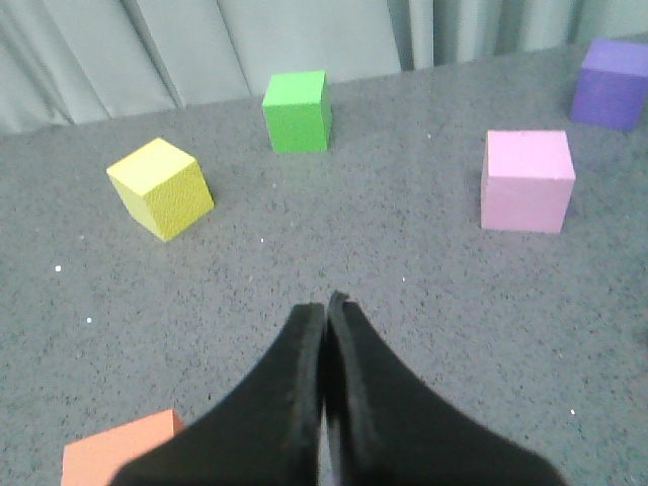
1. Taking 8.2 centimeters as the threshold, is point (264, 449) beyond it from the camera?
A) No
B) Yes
A
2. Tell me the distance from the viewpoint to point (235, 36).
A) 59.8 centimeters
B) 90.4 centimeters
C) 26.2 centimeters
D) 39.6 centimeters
A
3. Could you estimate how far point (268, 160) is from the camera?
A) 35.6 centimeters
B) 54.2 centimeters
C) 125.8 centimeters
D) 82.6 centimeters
B
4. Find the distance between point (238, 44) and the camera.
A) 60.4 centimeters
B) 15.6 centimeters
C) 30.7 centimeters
A
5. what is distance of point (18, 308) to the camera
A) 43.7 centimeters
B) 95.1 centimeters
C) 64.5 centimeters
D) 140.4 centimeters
A
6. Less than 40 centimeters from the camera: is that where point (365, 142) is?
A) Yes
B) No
B
